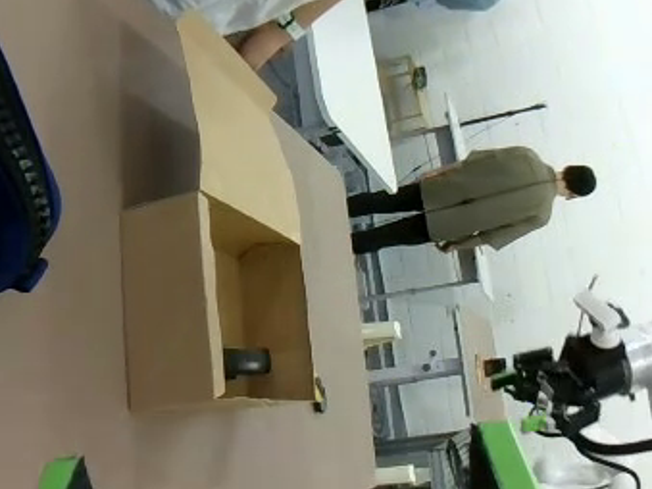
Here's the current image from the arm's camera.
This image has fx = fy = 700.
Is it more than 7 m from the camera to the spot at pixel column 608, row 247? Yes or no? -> No.
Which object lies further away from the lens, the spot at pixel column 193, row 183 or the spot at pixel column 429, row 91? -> The spot at pixel column 429, row 91.
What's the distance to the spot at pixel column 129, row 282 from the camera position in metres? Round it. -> ~0.6 m.
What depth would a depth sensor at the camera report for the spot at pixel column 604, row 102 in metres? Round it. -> ~4.2 m.
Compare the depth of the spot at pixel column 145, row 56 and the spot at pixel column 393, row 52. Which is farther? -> The spot at pixel column 393, row 52.
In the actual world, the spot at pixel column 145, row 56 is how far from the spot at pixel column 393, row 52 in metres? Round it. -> ~4.5 m.
